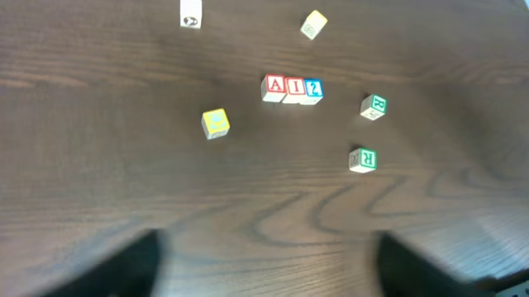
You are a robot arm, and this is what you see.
[request] width of the white cube near (374, 107)? Use meters.
[reply] 0.043
